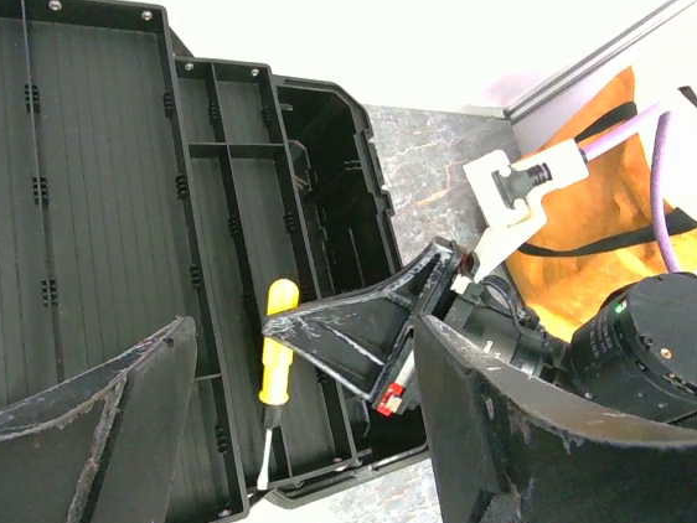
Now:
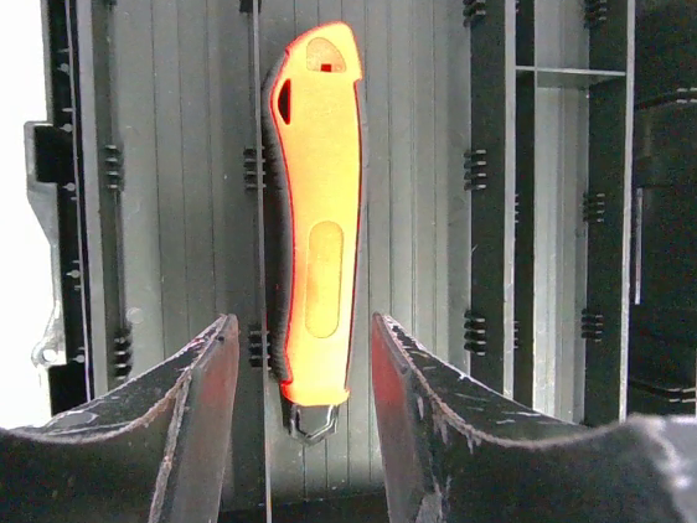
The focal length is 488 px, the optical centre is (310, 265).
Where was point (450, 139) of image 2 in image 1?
[165, 173]
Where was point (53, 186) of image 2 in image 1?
out of view
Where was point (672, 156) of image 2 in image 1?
[359, 204]
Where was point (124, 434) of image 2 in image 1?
on the gripper
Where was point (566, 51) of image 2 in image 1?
[251, 136]
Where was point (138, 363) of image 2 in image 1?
out of view
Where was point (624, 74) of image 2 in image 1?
[284, 146]
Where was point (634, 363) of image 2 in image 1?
hidden
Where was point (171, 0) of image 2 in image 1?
out of view
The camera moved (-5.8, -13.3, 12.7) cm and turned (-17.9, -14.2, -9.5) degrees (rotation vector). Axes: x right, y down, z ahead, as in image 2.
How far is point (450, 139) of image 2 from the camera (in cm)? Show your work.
In image 1: (165, 173)
Lens distortion: small
Without the rotation = (165, 173) rotated by (17.9, 14.2, 9.5) degrees = (312, -9)
Disparity in y = -9 - 139 = -148 px
Pixels from centre = -9 - 265 = -274 px
Depth = (focal length * move down - pixels from centre * move ahead) / disparity = (488 * (-13.3) - (-274) * 12.7) / (-148) = (-6490.4 - (-3479.8)) / (-148) = -3010.6 / (-148) = 20.3 cm
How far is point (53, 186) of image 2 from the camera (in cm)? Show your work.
In image 1: out of view, so can't triangulate
Depth by eye ~ 23.4 cm
